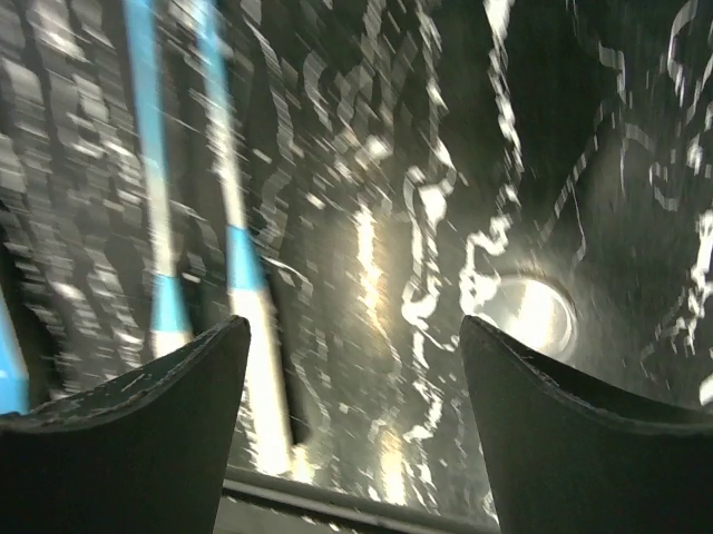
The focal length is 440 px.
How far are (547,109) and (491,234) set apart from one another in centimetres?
7.5

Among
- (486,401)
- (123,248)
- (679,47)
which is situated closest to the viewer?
(486,401)

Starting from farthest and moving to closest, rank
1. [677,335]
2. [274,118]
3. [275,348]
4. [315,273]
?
1. [275,348]
2. [315,273]
3. [274,118]
4. [677,335]

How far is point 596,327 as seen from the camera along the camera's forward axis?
10.25 inches

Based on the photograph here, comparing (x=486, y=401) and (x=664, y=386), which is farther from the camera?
(x=664, y=386)

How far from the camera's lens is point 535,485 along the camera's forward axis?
0.089 m

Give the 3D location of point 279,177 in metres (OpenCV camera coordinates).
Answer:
(-0.057, -0.066, 0.303)

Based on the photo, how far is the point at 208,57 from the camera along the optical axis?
0.953 feet

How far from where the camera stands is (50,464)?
0.054 meters

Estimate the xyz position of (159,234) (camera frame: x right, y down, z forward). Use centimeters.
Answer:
(-16.6, -3.1, 35.8)

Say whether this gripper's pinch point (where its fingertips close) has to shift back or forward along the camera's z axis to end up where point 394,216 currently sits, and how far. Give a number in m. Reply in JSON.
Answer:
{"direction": "forward", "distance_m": 0.133}

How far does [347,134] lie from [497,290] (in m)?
0.137

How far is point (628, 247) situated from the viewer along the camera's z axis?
0.789 feet

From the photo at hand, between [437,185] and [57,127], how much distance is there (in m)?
0.322

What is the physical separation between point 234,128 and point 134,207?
12.4 cm

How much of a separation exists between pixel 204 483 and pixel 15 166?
1.397 feet

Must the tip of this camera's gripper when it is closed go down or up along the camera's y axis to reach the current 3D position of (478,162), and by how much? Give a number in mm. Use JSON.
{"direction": "up", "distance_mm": 83}

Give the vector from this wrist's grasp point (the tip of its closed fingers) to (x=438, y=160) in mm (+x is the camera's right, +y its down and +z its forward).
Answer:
(48, -86, 113)

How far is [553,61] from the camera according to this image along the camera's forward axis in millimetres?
225

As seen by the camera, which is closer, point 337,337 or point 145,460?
point 145,460

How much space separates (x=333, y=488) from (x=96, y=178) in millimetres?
337

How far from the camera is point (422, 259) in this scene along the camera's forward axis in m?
0.285

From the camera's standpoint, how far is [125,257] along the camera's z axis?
38.2 cm

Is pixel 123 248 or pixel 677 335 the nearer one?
pixel 677 335

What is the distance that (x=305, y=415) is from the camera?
367mm

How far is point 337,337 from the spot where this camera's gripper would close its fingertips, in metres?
0.184

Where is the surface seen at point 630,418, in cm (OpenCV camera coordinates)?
(4.0, 2.2, 6.4)
